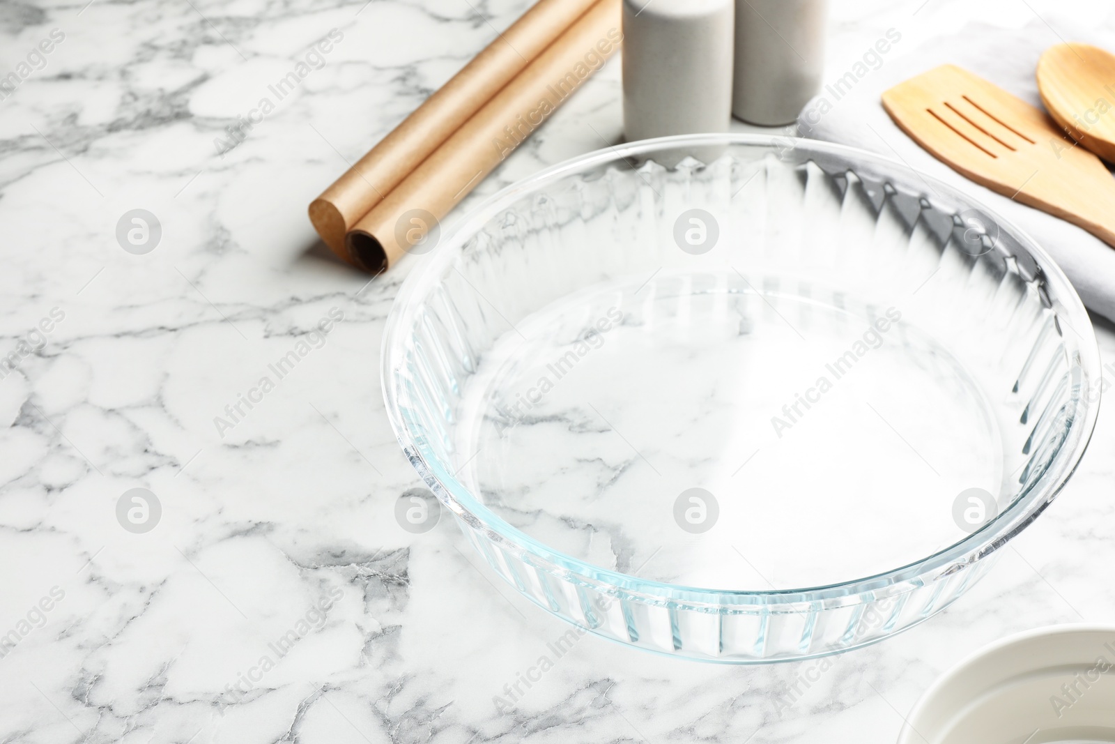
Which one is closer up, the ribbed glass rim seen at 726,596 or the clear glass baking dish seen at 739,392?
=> the ribbed glass rim
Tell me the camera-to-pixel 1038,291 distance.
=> approx. 0.62 m
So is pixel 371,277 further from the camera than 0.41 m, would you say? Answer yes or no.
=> yes
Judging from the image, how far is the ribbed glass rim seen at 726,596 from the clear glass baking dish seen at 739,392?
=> approx. 0.15 m
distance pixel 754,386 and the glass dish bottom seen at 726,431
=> approx. 0.03 m
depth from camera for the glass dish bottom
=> approx. 0.63 m
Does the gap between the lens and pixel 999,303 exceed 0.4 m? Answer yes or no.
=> yes
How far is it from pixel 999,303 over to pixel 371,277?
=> approx. 0.27 m
